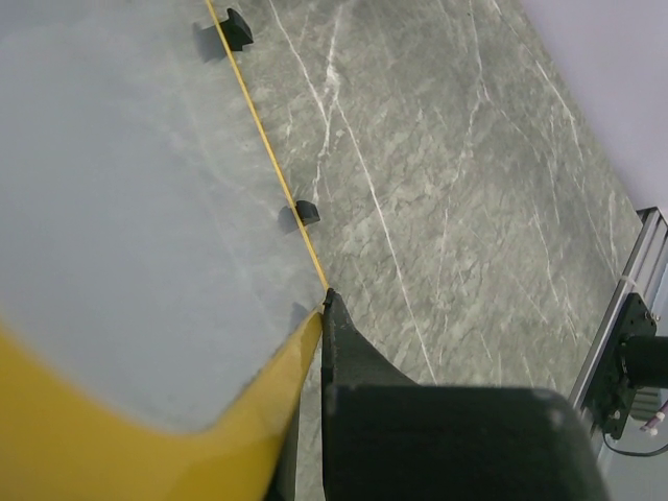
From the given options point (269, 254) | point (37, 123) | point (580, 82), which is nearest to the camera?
point (37, 123)

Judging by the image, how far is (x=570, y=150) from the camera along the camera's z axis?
55.9cm

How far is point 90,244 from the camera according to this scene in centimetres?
23.7

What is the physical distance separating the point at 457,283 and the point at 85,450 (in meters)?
0.398

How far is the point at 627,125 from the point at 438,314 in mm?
486

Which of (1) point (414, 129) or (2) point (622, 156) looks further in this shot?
(2) point (622, 156)

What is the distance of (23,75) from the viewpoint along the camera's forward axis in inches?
9.31

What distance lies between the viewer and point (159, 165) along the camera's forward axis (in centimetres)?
26.9

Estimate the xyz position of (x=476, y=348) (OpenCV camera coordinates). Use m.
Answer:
(0.142, 0.093, 0.401)

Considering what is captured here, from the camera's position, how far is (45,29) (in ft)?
0.806

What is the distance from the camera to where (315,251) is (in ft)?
1.072

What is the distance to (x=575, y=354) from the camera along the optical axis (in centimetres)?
48.4

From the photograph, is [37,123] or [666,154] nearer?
[37,123]

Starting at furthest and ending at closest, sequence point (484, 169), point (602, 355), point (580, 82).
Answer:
point (580, 82), point (602, 355), point (484, 169)

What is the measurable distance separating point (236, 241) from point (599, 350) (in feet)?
1.543

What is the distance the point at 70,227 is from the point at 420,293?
27.6cm

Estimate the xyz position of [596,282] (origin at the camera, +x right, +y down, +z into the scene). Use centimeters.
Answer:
(35.0, 3.9, 53.7)

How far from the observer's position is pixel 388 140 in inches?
15.24

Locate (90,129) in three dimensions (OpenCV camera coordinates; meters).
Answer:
(-0.149, -0.076, 0.249)

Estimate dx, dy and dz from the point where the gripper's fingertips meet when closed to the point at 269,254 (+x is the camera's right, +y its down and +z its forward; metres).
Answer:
(-0.040, -0.017, 0.151)

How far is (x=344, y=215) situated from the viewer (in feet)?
1.138

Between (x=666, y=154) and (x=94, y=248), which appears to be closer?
(x=94, y=248)

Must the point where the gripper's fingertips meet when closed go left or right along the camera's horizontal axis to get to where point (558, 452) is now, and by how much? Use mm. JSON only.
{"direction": "right", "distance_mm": 23}

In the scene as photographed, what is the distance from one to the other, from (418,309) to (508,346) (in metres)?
0.129

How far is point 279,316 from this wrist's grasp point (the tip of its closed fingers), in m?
0.155

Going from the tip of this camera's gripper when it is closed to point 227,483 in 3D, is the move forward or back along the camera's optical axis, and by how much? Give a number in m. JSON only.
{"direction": "back", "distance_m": 0.108}

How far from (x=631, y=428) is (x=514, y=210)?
335mm
